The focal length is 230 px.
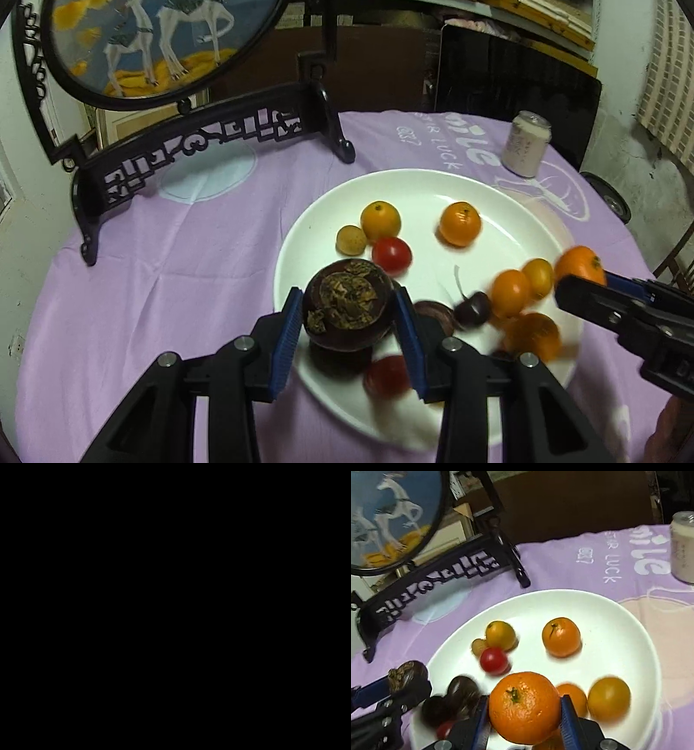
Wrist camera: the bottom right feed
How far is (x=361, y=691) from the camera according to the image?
0.523ft

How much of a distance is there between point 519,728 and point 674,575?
1.037 ft

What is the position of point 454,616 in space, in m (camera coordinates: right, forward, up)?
(-0.124, 0.409, -0.009)

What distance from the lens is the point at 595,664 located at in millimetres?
220

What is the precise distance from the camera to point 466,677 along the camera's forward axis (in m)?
0.217

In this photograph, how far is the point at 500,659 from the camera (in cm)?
24.3

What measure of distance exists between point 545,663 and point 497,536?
25.4cm

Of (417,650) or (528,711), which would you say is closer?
(528,711)

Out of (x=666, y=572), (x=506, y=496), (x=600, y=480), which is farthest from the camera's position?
(x=506, y=496)

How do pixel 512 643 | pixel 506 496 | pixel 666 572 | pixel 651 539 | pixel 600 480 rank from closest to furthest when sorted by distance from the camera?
1. pixel 512 643
2. pixel 666 572
3. pixel 651 539
4. pixel 600 480
5. pixel 506 496

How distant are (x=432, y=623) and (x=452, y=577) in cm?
9.8

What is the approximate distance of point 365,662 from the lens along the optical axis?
42.6 cm

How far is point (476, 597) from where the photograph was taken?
43.0 cm

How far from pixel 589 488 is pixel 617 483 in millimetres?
119

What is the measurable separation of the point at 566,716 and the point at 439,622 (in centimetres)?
36.5

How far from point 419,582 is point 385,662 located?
17.2cm

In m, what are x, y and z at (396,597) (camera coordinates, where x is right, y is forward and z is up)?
(-0.266, 0.439, 0.036)

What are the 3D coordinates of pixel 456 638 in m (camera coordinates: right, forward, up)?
(-0.088, 0.296, -0.035)

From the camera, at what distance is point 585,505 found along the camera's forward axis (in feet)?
2.990

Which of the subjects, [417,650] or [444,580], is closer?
[417,650]

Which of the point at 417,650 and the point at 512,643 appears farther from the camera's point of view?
the point at 417,650

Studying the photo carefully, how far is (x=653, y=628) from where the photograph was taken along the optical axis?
231 mm

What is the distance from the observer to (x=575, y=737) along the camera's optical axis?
0.255 ft
